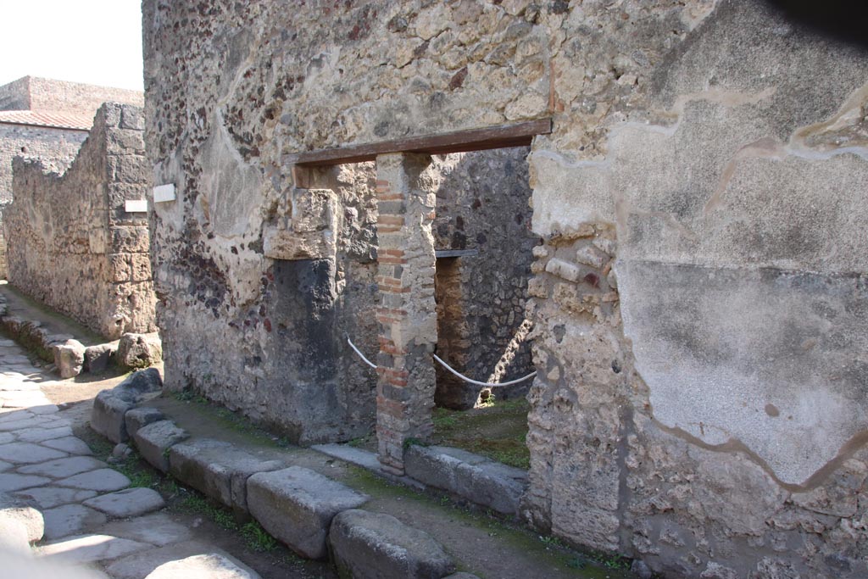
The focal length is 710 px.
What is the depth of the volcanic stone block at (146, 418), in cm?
551.6
